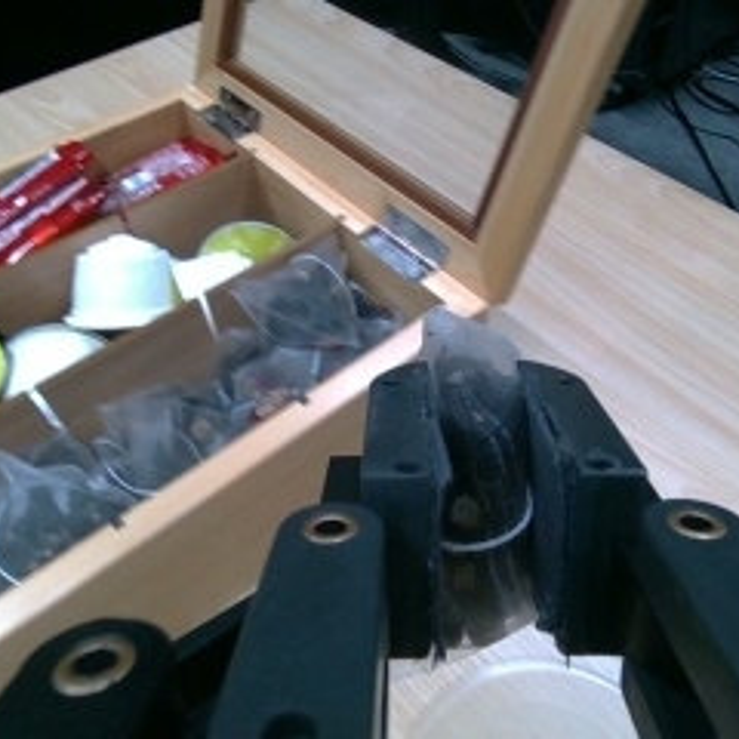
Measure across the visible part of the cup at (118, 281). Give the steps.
Physical span: about 3.9 cm
Endpoints: (75, 281), (173, 281)
Span in the image = 173 - 75 = 98 px
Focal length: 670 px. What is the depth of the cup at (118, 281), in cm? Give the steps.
Depth = focal length * physical span / span in the image = 670 * 3.9 / 98 = 26.7 cm
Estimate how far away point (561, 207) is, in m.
0.411
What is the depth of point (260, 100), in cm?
32.9
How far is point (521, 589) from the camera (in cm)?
8.9
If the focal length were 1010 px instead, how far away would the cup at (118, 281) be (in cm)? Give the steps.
Depth = focal length * physical span / span in the image = 1010 * 3.9 / 98 = 40.2 cm
